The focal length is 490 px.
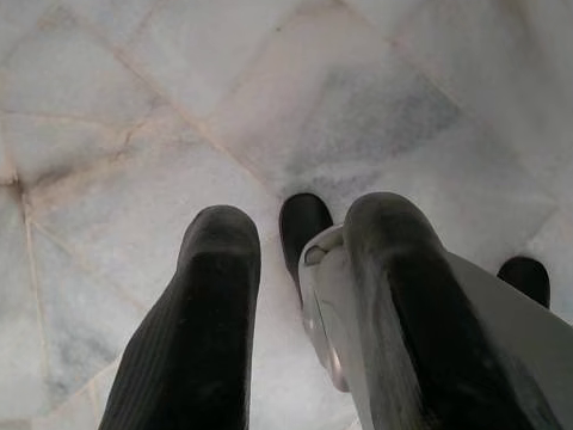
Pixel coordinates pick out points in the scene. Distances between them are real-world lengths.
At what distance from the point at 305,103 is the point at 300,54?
2.56 inches

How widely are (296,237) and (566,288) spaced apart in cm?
37.0

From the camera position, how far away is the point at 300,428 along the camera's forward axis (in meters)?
0.658

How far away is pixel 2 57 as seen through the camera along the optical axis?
2.055 ft

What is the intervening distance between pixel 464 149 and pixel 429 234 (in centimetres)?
59.7

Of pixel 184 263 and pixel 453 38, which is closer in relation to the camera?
pixel 184 263

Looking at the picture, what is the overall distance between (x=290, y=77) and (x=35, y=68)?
1.119 ft

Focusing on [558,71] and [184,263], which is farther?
[558,71]

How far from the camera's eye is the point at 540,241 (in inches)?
25.72

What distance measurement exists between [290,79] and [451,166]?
0.793 feet

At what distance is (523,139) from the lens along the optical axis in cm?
64.7

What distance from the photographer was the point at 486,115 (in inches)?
25.34

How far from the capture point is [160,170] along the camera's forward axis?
637 mm

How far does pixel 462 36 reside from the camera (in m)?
0.639

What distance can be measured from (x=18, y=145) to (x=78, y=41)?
0.160 meters

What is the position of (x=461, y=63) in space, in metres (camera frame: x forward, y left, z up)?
(0.640, -0.230, 0.200)

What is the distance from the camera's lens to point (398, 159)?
0.642m

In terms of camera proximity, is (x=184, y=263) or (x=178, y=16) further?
(x=178, y=16)

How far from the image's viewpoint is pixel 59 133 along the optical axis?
2.073ft

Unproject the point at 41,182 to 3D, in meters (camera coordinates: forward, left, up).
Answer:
(0.635, 0.329, 0.044)

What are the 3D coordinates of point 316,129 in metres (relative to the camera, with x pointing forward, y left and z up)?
(0.638, -0.040, 0.113)
